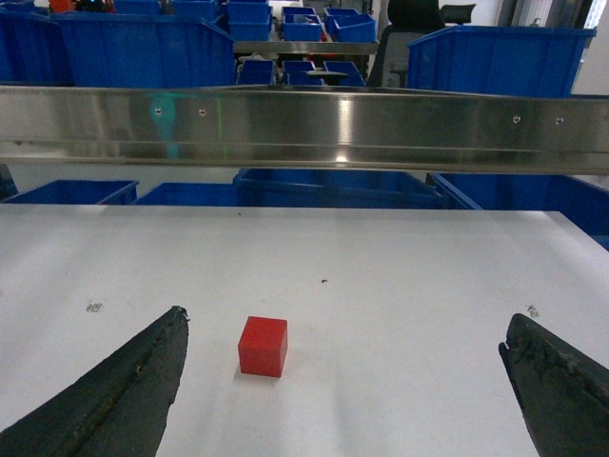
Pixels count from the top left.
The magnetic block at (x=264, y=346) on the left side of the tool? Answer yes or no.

Yes.

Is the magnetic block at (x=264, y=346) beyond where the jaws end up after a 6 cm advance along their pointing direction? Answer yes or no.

Yes.

